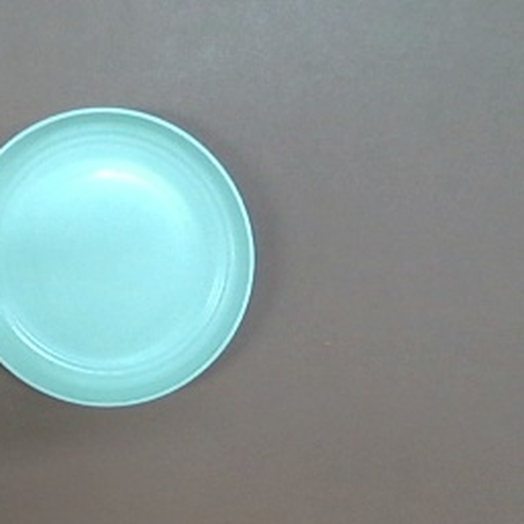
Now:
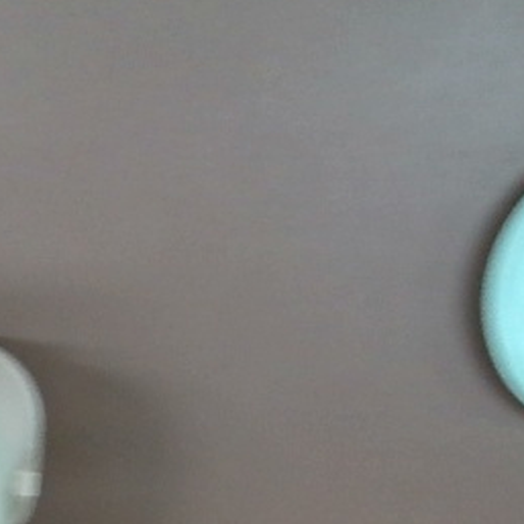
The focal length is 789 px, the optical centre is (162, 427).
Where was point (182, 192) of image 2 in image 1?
out of view
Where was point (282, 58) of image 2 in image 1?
out of view
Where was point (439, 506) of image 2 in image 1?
[12, 492]
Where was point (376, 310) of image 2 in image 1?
out of view
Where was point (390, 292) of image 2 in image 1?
out of view
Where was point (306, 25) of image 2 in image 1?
out of view
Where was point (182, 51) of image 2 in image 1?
out of view
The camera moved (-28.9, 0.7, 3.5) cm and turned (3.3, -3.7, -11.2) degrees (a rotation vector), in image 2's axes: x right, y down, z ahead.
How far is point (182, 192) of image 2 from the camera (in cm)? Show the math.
Match in image 1: out of view, so can't triangulate
Estimated depth ≈ 52.1 cm
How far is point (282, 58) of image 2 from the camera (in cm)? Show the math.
Match in image 1: out of view, so can't triangulate
Estimated depth ≈ 49.2 cm
